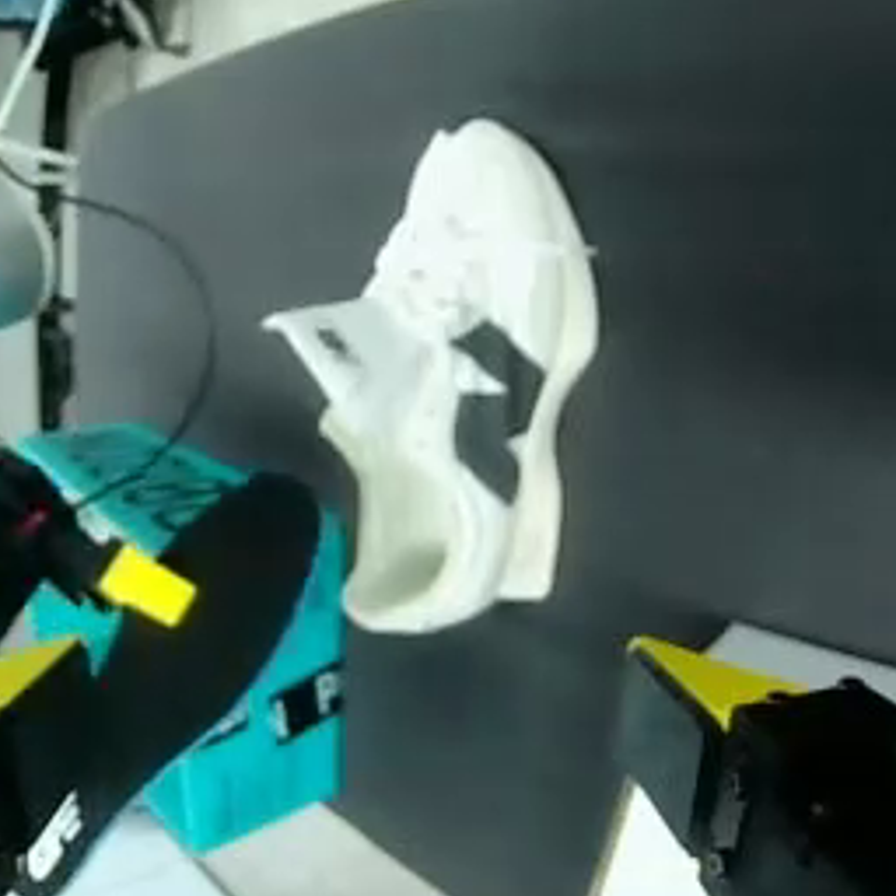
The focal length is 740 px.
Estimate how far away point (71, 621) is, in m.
0.827
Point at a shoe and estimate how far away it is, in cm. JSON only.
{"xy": [456, 355], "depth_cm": 37.5}
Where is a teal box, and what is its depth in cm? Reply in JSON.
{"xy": [271, 757], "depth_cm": 55.4}
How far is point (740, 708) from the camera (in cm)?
7.9
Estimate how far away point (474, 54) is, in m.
0.442
